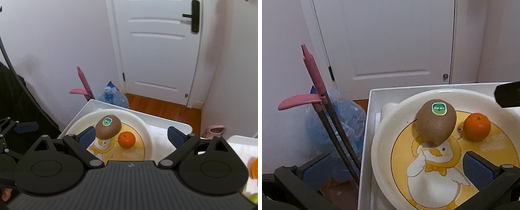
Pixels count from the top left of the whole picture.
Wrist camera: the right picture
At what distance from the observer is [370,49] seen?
1.234 meters

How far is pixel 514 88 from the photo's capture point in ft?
0.480

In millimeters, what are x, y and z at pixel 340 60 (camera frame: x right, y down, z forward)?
(-313, -274, 1282)

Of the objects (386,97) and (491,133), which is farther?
(386,97)

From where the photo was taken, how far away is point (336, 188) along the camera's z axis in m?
1.043

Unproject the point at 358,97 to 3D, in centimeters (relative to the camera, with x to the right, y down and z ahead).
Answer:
(-23.0, -5.6, 149.5)

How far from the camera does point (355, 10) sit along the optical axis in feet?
3.491

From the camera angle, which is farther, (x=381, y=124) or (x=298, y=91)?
(x=298, y=91)

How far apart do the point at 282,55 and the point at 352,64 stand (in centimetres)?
51.5

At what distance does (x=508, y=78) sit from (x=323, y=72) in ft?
3.561

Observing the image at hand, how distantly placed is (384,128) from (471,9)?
1066mm

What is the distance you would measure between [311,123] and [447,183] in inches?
29.91

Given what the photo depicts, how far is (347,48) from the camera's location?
1.222 meters

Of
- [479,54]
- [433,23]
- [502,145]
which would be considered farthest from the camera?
[479,54]

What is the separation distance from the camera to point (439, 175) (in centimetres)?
23.7

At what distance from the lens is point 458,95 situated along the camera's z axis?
298 millimetres

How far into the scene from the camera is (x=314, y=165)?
11.7cm
